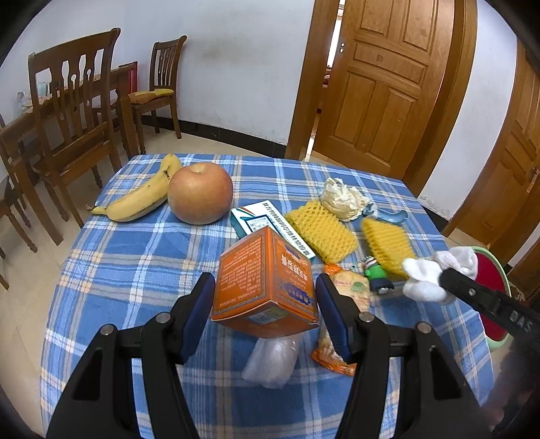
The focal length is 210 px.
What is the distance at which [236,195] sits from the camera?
0.274 m

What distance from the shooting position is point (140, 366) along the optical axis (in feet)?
0.374

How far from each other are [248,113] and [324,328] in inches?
59.08

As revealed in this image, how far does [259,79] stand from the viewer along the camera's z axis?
1145 millimetres

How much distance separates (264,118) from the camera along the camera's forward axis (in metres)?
1.330

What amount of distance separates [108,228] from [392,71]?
164.1 cm

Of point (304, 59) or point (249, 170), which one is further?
point (304, 59)

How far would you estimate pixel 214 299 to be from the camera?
4.22 inches

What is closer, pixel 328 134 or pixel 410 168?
pixel 410 168

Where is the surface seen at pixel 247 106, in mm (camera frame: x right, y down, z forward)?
(-145, -836, 1316)

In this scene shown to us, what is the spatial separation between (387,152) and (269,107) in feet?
3.009

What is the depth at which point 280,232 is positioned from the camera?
211 millimetres

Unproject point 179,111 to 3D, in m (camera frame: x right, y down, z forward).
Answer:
(-0.787, -1.000, 1.545)

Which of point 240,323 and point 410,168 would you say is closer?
point 240,323

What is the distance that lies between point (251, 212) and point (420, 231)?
0.281 m

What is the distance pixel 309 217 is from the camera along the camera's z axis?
9.50 inches

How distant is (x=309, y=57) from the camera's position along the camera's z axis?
0.915 metres

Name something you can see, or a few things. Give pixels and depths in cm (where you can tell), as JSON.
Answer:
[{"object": "clear plastic bag", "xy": [273, 355]}, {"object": "orange carton", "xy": [250, 270], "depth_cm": 10.2}, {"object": "blue checked tablecloth", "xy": [134, 270], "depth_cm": 17.2}, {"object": "orange snack wrapper", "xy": [344, 290]}, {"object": "apple", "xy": [200, 192], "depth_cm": 19.2}, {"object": "small green toy", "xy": [376, 274], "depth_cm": 19.3}]
